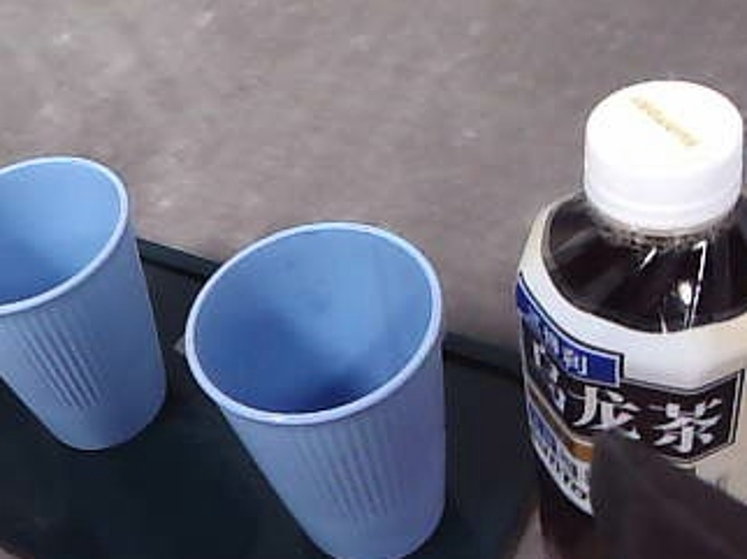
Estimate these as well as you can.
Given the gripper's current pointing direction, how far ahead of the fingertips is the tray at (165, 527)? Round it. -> 23 centimetres.
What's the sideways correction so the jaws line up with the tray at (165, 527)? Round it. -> Left 3 centimetres.
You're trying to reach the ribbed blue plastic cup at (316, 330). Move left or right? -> Right.
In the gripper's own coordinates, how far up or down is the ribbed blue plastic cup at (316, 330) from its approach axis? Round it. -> Down 10 centimetres.
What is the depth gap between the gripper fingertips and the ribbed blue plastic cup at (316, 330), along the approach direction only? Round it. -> 23 centimetres.
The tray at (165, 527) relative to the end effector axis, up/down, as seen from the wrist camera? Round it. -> Down 19 centimetres.
